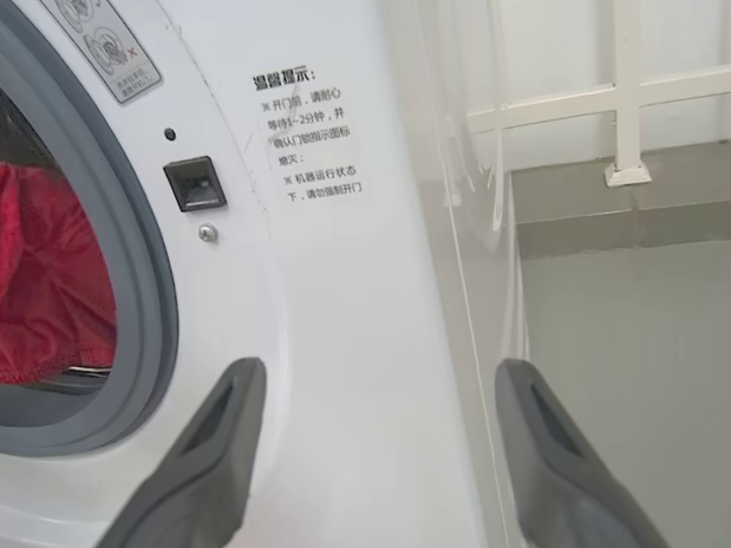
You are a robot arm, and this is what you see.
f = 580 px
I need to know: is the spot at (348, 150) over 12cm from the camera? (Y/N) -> Y
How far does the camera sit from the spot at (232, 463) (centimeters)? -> 7.8cm
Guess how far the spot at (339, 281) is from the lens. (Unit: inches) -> 8.6in
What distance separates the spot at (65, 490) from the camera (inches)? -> 15.1in
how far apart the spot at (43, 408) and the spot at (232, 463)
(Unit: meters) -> 0.357m
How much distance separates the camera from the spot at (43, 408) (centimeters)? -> 37.2cm
